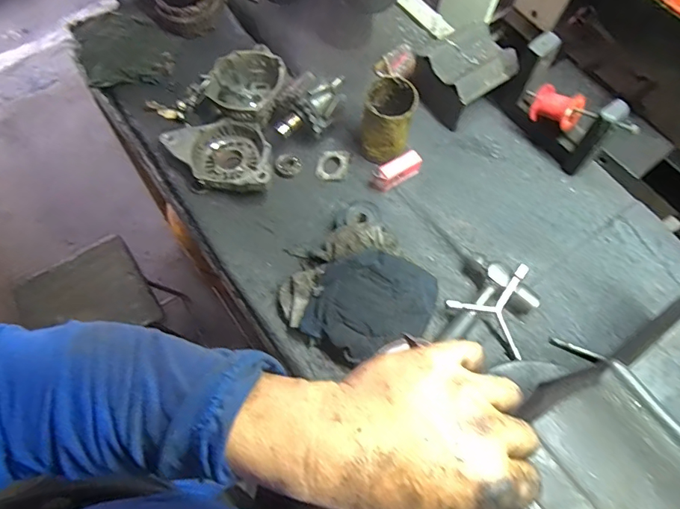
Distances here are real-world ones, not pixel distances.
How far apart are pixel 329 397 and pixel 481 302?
417 mm

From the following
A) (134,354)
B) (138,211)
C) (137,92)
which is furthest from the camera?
(138,211)

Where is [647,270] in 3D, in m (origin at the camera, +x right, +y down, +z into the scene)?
(0.459, 0.024, 0.675)

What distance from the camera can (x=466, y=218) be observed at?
0.688m

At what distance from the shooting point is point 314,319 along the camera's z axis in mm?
587

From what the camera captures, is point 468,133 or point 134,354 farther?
point 468,133

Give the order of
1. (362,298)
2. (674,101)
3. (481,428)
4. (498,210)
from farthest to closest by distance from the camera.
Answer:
(674,101)
(498,210)
(362,298)
(481,428)

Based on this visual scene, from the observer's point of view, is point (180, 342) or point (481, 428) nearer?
point (481, 428)

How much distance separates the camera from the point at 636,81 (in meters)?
1.154

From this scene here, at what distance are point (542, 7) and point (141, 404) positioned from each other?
1.246 m

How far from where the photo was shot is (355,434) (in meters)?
0.232

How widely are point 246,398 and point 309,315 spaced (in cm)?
34.2

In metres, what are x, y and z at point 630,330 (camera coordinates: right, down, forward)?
(0.404, 0.106, 0.629)

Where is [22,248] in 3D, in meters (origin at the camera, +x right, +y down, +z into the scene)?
(-1.087, -0.022, 1.550)

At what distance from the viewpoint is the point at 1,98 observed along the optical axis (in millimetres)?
2131

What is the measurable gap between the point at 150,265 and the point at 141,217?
0.666ft

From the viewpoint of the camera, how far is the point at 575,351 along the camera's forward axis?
603mm

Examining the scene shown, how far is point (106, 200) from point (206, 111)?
1.106 meters

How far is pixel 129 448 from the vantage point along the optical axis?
0.257 meters

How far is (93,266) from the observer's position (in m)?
1.002

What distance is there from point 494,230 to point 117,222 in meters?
1.399

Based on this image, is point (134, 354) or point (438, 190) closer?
point (134, 354)

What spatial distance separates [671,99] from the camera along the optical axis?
1921 millimetres
